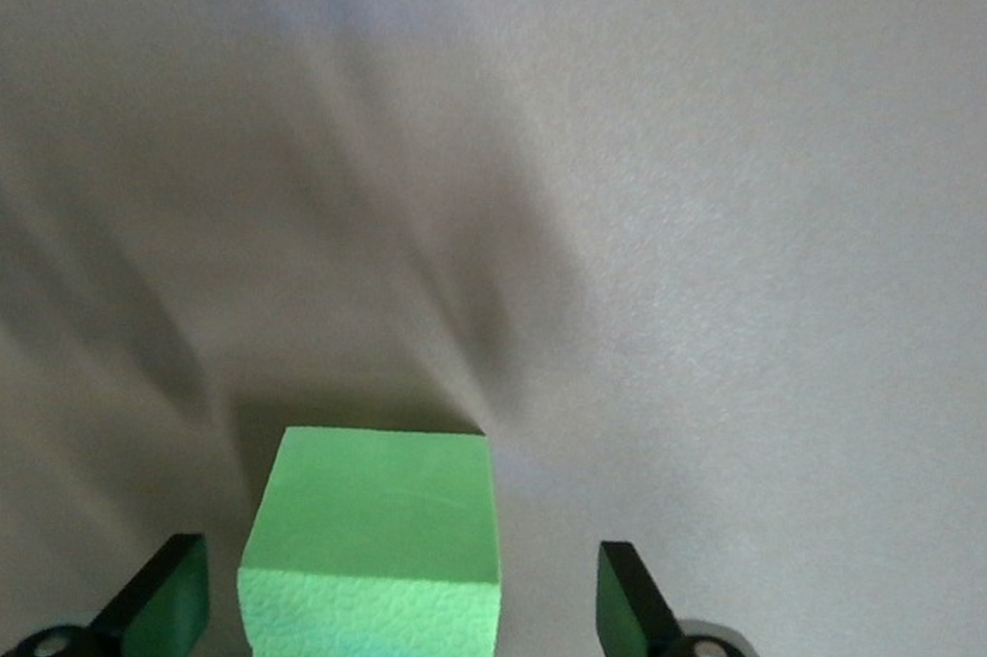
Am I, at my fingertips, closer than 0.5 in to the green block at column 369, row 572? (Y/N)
N
